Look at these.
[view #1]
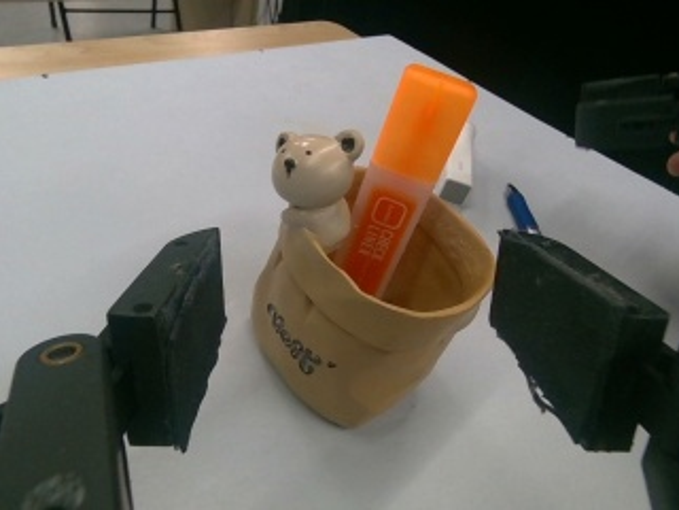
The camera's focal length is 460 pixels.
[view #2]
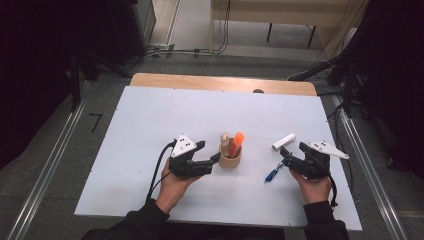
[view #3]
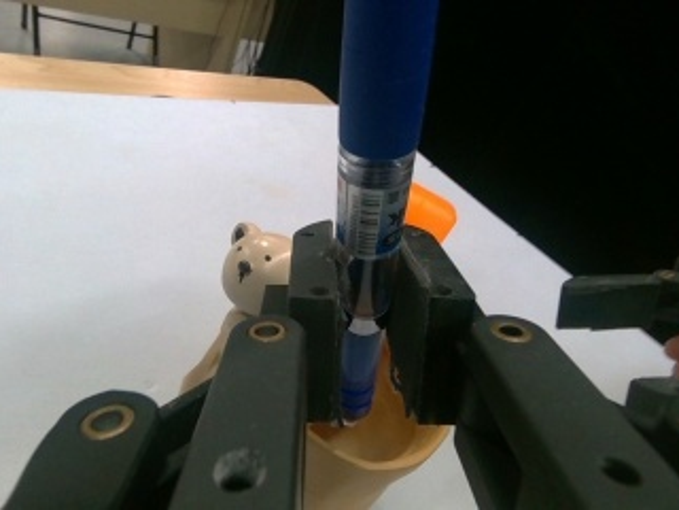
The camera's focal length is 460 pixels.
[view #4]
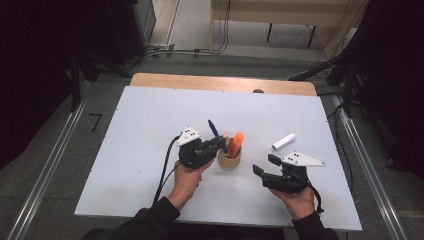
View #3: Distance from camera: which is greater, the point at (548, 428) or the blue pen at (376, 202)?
the blue pen at (376, 202)
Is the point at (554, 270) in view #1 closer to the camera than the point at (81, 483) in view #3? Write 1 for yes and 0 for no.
0
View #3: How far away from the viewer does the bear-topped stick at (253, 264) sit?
4.9 inches
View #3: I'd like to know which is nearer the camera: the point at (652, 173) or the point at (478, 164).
the point at (652, 173)
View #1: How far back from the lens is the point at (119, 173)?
10.7 inches
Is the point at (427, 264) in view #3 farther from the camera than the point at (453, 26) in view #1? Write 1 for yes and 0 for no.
0
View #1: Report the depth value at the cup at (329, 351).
6.4 inches
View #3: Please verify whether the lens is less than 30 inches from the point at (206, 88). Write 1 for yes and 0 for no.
1
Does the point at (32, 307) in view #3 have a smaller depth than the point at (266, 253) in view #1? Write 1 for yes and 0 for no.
1
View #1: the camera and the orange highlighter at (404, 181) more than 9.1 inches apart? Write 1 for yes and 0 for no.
0
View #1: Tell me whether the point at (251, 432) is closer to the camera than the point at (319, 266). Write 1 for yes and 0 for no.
0
